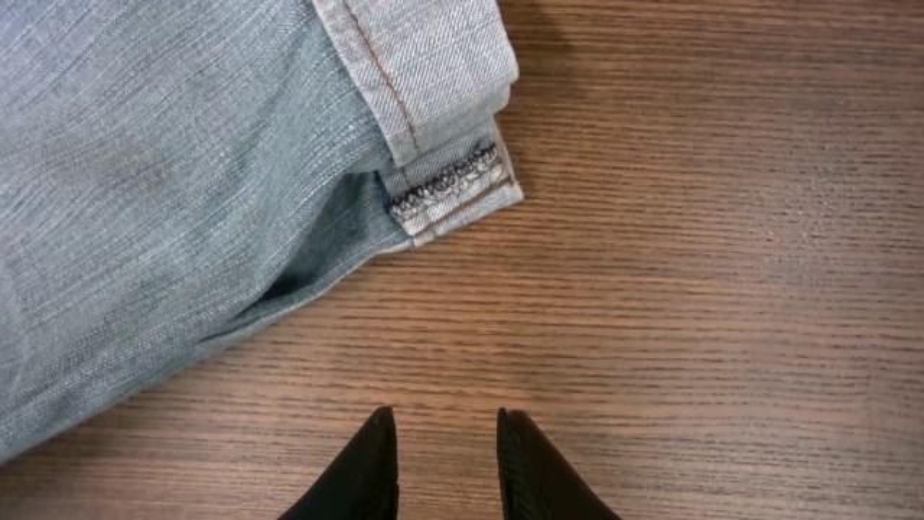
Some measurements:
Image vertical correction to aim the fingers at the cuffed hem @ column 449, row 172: up
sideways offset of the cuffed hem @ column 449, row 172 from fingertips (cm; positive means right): -0.2
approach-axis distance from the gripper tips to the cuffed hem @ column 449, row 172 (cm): 5.1
